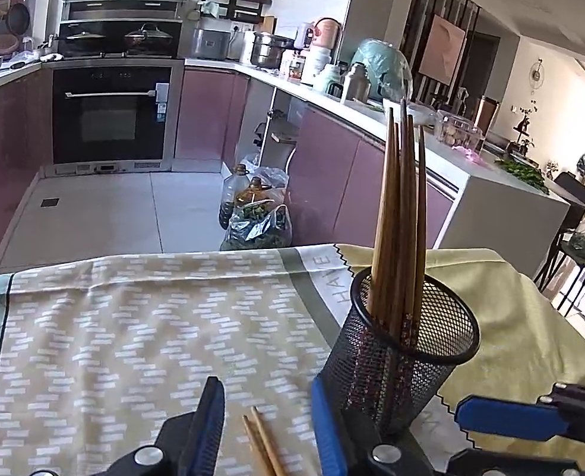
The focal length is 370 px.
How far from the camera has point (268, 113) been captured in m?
1.790

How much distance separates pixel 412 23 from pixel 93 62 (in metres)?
2.947

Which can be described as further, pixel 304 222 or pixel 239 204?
pixel 239 204

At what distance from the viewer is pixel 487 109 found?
1.119 metres

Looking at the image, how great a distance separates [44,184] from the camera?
6.441 feet

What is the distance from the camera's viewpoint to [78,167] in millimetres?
2120

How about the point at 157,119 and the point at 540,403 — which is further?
the point at 157,119

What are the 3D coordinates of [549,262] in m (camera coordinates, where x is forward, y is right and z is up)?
(2.184, 1.871, -0.097)

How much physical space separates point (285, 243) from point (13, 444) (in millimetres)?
1346

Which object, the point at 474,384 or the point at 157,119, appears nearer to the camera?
the point at 474,384

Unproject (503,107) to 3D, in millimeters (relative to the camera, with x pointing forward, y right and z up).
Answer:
(3958, 2714, 1771)

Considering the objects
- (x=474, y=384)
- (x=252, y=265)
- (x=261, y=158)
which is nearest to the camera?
(x=474, y=384)

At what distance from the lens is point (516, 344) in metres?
0.366

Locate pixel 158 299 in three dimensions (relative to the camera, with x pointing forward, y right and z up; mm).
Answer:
(298, -115, -51)

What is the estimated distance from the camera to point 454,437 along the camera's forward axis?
24.0cm

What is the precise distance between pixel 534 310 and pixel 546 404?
1.250 feet

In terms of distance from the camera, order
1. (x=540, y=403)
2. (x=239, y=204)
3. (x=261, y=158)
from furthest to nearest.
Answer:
(x=261, y=158) → (x=239, y=204) → (x=540, y=403)

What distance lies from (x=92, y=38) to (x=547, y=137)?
225.38 inches

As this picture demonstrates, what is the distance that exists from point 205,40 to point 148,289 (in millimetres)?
2372

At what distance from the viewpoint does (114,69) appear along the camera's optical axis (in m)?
1.905

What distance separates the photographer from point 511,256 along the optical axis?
3.116ft

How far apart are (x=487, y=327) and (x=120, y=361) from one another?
1.267ft

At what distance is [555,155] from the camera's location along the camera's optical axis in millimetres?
4659
